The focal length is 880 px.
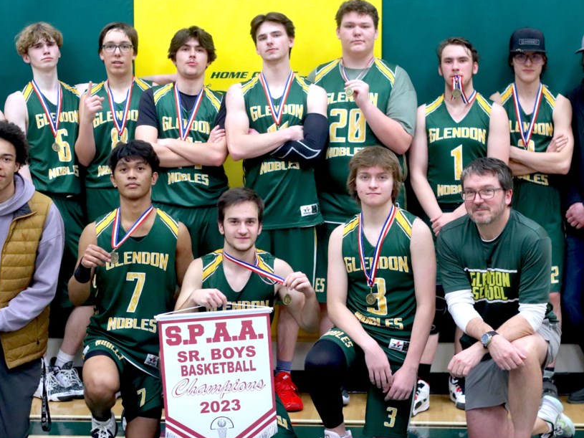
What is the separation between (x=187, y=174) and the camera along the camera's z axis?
5.50 metres

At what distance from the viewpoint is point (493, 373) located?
432 cm

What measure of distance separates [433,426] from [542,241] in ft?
4.74

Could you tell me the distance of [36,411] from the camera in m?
5.45

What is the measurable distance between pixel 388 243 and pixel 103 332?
1581mm

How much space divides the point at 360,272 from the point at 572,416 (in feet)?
6.01

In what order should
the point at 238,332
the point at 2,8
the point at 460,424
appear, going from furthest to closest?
the point at 2,8
the point at 460,424
the point at 238,332

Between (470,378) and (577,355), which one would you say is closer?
(470,378)

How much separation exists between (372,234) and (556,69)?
2250 millimetres

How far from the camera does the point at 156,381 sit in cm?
456

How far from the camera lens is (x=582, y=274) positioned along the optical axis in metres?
5.64

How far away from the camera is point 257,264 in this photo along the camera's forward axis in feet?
15.0

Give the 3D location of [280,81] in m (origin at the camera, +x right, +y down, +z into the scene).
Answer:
(-0.07, -0.86, 5.47)

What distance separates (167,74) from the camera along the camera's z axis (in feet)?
19.9

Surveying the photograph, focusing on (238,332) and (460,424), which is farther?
(460,424)

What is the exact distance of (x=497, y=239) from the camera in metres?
4.39

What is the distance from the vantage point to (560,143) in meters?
5.55

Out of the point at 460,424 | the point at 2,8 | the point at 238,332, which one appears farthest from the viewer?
the point at 2,8

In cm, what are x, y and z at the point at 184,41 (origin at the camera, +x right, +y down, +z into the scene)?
(-68, -112, 553)

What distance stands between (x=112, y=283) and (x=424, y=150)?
7.00 feet

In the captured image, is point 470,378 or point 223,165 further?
point 223,165

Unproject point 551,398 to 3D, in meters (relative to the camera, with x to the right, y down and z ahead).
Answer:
(1.51, 1.04, 5.14)

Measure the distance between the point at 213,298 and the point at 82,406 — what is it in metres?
1.75
